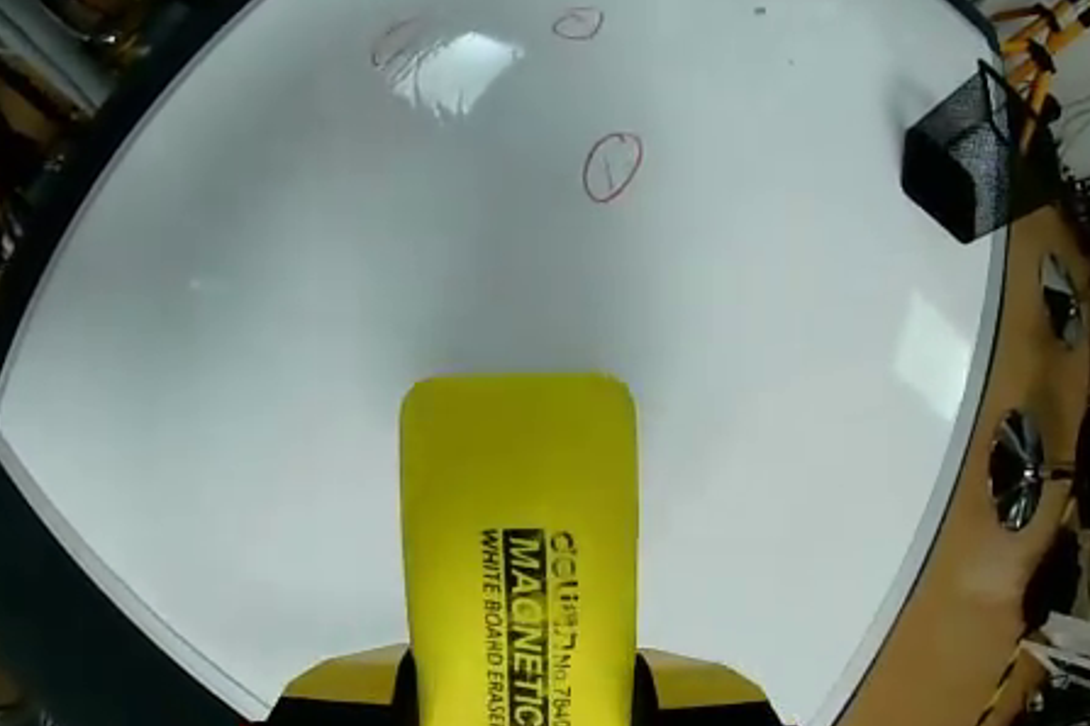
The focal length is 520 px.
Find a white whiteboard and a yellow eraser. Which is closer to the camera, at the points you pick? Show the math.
White whiteboard: pixel (574, 115), depth ≈ 24.1 cm
Yellow eraser: pixel (520, 464), depth ≈ 9.6 cm
Depths: 9.6 < 24.1
Closer to the camera: yellow eraser
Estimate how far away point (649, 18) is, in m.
0.247
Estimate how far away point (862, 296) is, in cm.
24.0
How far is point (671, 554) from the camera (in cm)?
23.0
